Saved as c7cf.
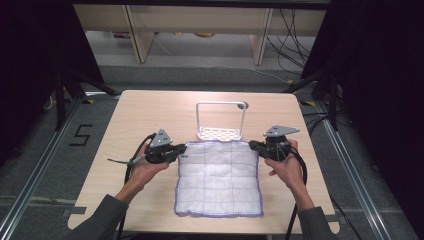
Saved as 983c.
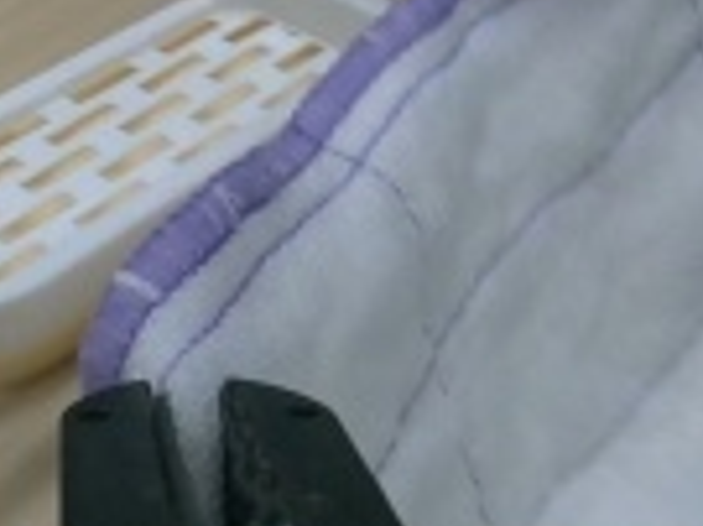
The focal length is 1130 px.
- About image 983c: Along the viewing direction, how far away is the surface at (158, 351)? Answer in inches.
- 4.4 inches.
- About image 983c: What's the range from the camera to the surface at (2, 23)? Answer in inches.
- 12.7 inches.
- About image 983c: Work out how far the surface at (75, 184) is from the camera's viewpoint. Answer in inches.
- 10.0 inches.
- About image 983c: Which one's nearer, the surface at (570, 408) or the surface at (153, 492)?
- The surface at (153, 492).
